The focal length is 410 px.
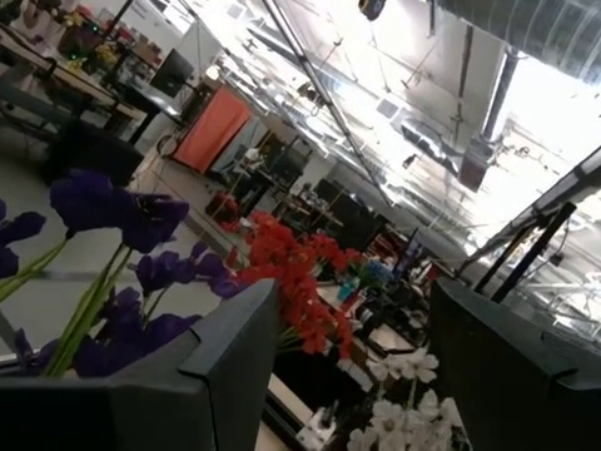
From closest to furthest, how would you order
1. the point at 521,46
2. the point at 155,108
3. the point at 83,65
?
the point at 521,46
the point at 83,65
the point at 155,108

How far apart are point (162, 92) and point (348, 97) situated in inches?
89.81

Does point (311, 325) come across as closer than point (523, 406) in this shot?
No

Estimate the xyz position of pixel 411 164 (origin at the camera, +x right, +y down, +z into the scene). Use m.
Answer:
(1.402, -0.767, 5.055)

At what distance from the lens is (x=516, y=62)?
2612 millimetres

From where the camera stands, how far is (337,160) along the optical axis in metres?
5.296

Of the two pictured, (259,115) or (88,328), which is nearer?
(88,328)

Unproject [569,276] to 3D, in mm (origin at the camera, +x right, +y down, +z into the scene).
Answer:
(3066, 578, 4432)

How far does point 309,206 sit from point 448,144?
6.122 ft

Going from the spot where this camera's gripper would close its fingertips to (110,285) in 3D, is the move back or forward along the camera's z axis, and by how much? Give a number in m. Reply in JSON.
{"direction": "forward", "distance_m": 0.075}

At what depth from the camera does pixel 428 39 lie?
3469 mm

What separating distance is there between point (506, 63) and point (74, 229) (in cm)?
313.6

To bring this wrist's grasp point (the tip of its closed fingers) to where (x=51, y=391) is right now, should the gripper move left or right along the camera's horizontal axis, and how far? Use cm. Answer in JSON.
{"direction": "left", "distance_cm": 3.8}

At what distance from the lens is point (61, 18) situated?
3218 mm

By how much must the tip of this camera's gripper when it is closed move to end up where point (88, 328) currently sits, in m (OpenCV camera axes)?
(-0.109, 0.026, 0.074)

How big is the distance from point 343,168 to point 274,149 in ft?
3.069

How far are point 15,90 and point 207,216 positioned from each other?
8.218 ft

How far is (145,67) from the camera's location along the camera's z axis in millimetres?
3972

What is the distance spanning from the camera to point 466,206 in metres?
4.804

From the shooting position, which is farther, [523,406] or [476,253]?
[476,253]

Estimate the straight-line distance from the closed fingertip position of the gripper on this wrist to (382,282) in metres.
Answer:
2.177

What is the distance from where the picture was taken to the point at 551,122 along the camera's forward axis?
10.013 ft

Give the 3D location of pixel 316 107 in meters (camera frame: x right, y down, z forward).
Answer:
(0.210, -1.536, 5.272)

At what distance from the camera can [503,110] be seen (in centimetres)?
325.2

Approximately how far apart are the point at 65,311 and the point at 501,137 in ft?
12.125

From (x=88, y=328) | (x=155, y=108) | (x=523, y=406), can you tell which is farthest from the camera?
(x=155, y=108)

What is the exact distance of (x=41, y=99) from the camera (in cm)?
328.5
